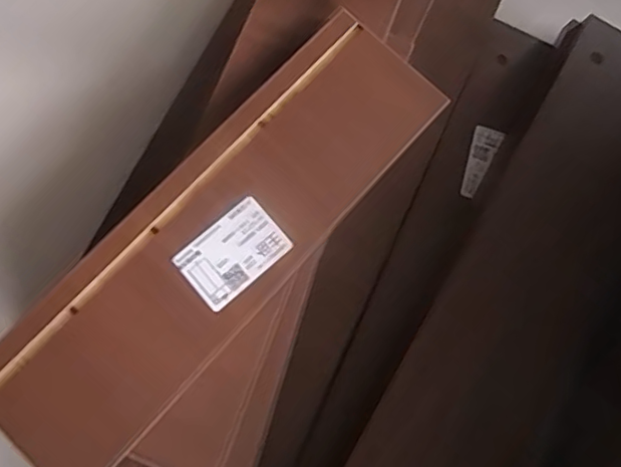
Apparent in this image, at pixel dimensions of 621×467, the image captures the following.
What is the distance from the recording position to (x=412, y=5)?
0.447m

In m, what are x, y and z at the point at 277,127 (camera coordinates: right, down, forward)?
(-0.021, -0.067, 0.362)

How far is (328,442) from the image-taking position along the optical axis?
16.97 inches

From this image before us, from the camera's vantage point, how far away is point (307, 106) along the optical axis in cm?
36.7

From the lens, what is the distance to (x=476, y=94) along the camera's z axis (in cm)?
48.1

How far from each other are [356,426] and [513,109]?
0.272m

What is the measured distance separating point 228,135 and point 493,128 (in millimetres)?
230

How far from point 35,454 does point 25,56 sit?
30.3 cm

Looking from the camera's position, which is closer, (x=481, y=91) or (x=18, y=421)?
(x=18, y=421)

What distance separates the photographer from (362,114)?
36.6cm

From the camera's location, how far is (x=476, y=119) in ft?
1.570

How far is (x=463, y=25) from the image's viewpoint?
48.8cm

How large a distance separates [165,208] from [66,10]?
224 millimetres

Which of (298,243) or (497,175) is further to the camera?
(497,175)

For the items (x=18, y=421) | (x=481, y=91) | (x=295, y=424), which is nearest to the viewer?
(x=18, y=421)

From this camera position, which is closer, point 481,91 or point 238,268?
point 238,268

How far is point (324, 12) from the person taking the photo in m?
0.389

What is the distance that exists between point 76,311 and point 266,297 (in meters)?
0.109

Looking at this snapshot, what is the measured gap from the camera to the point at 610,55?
46.2 centimetres

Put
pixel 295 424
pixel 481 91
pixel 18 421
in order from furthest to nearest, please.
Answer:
pixel 481 91
pixel 295 424
pixel 18 421

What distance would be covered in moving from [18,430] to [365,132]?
0.854ft

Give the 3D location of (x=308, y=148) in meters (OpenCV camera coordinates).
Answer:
(-0.002, -0.053, 0.360)

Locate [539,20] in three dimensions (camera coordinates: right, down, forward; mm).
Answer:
(210, -197, 547)
